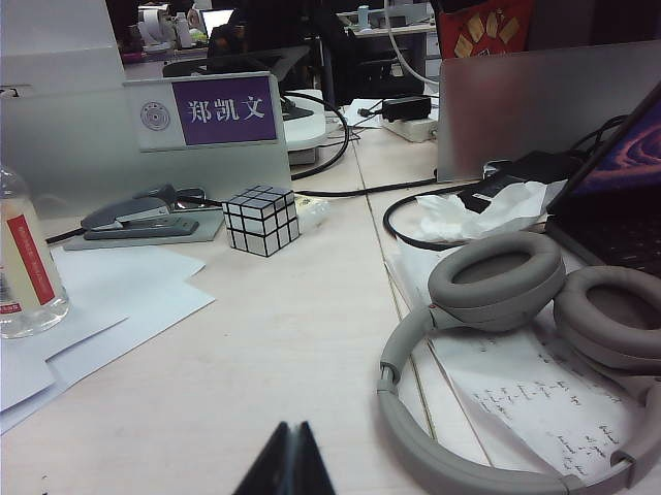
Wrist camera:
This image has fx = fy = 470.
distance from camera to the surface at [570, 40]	66cm
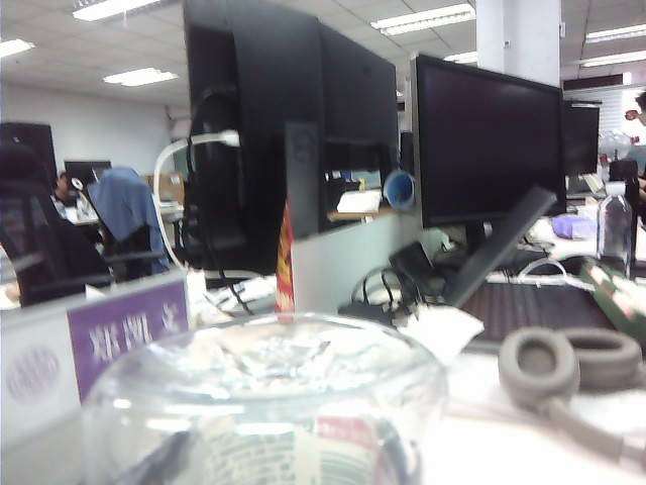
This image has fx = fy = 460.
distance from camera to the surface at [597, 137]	231cm
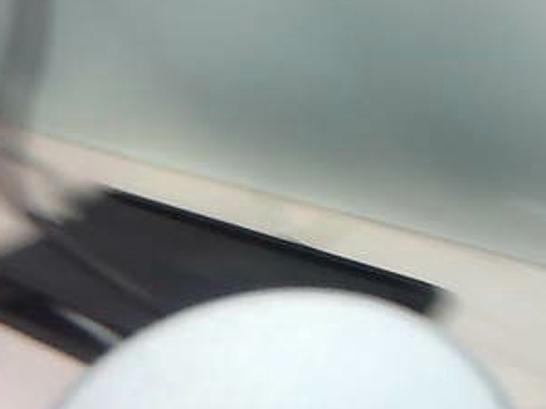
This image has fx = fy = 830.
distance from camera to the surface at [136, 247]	47cm
